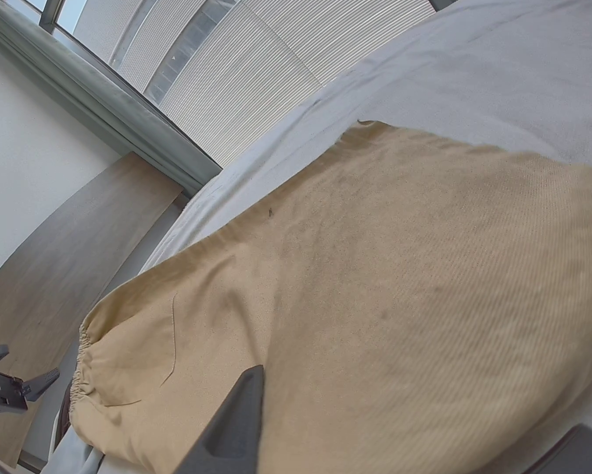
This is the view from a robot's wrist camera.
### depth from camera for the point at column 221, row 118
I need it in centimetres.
108.4 cm

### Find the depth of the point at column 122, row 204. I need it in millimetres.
900 mm

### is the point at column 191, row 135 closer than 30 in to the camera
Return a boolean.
False

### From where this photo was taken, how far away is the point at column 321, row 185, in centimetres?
19.1 cm

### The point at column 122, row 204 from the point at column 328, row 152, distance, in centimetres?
110.5 cm

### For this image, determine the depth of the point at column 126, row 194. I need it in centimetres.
93.8 cm

